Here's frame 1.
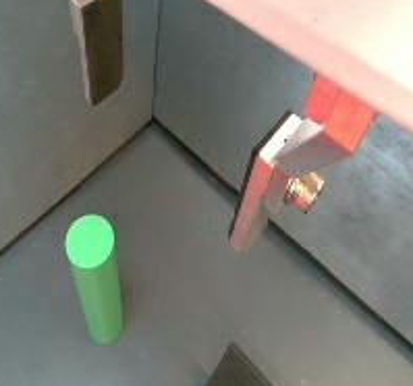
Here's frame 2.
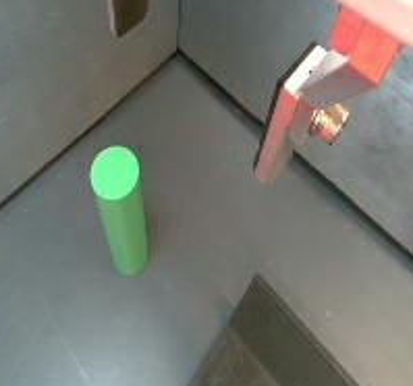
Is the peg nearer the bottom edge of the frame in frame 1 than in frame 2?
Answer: Yes
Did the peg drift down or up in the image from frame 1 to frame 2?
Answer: Up
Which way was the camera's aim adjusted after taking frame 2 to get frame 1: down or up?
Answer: Up
